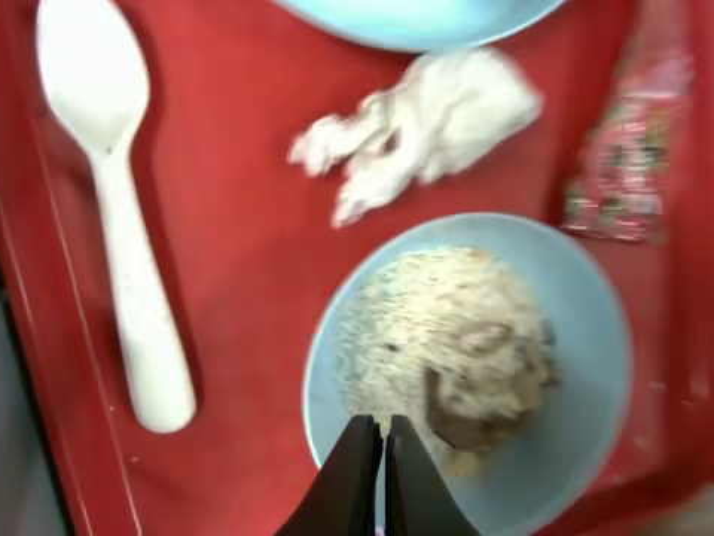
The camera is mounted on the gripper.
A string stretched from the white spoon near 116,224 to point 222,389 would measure 74 millimetres.
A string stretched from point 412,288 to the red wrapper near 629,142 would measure 119 millimetres.
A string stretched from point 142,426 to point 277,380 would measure 54 millimetres.
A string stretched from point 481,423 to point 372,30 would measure 160 millimetres.
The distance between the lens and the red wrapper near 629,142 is 207 millimetres.
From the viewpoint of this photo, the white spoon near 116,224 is 172 millimetres away.
